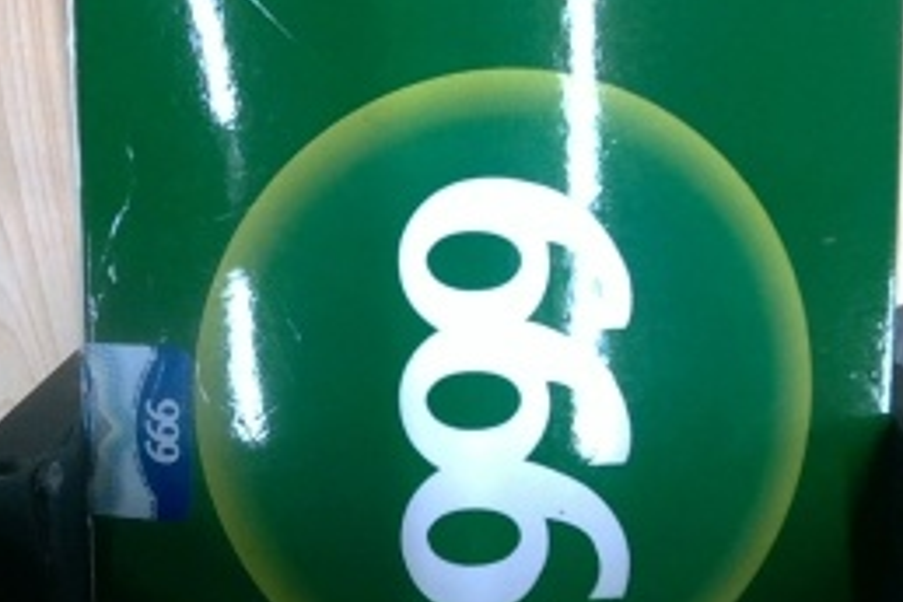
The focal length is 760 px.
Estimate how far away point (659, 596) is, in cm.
7.5
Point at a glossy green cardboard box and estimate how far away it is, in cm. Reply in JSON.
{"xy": [491, 141], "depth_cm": 7.0}
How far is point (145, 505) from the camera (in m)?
0.072
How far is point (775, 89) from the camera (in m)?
0.071
